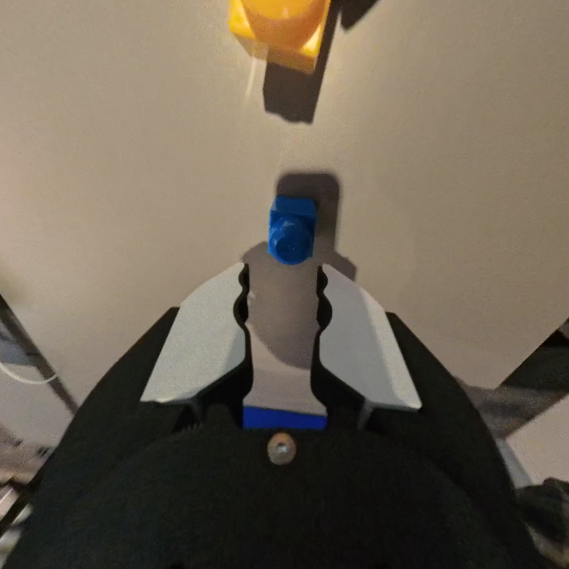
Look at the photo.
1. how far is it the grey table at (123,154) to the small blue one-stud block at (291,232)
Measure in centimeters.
~14.1 centimetres
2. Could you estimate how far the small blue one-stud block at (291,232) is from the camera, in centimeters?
~14.0 centimetres
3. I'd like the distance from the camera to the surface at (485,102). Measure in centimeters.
~14.4 centimetres
